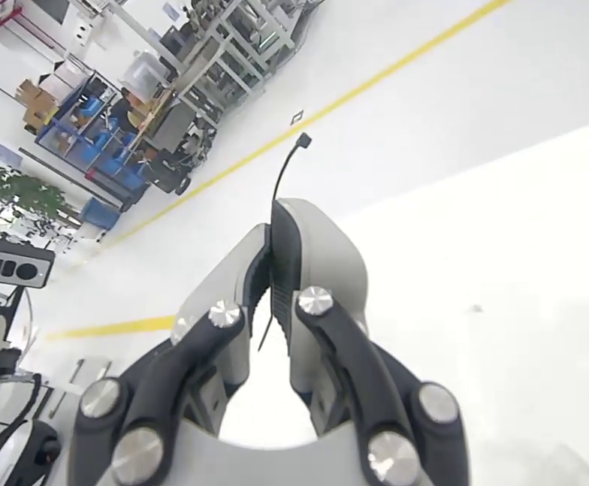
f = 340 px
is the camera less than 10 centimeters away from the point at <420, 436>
Yes.

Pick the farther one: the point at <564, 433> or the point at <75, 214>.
point at <75, 214>

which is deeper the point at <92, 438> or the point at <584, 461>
point at <584, 461>

